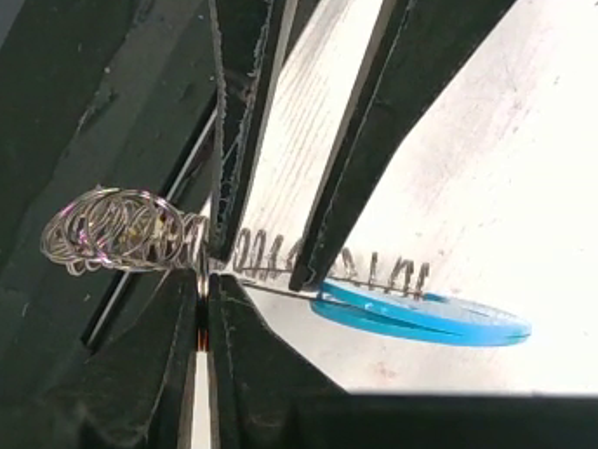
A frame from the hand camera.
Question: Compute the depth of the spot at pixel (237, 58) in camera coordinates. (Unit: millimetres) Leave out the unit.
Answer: 122

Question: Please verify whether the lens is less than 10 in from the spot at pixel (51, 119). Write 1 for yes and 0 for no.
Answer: 0

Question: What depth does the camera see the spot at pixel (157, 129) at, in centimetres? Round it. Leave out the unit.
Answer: 38

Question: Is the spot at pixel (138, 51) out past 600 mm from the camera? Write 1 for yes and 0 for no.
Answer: 0

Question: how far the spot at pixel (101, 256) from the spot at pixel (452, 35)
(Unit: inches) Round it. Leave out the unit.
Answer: 3

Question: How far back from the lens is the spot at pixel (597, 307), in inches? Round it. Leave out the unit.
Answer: 14

